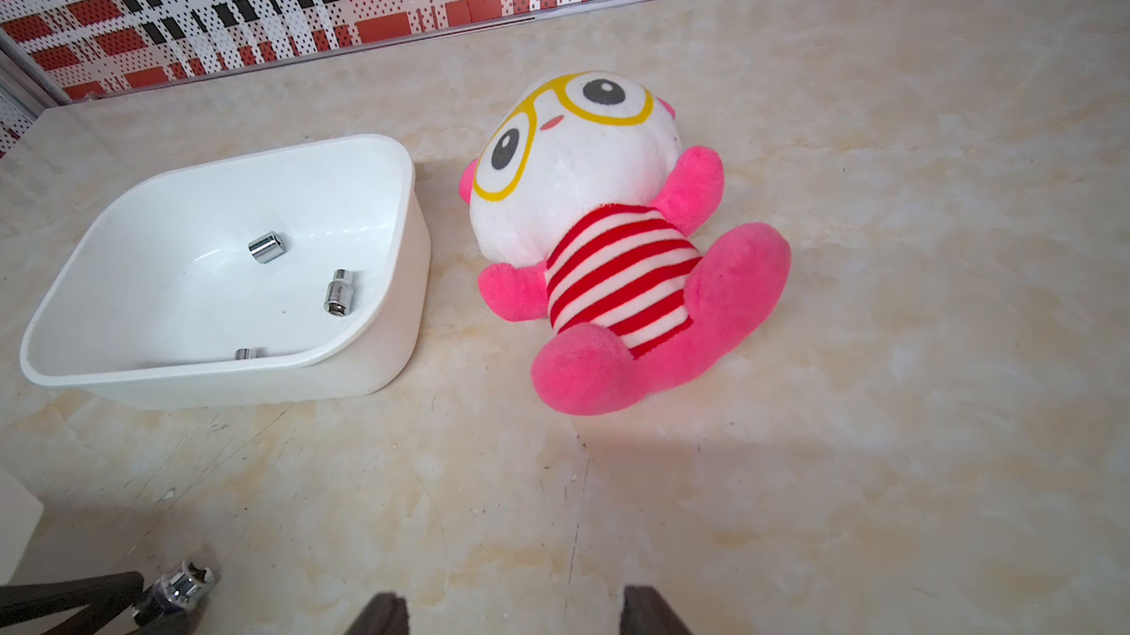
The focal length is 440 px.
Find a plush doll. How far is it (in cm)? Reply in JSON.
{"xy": [589, 195], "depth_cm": 20.9}
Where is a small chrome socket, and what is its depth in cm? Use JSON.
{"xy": [337, 304], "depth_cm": 30.6}
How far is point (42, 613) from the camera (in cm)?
19.2
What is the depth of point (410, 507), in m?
0.241
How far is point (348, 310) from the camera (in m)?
0.309
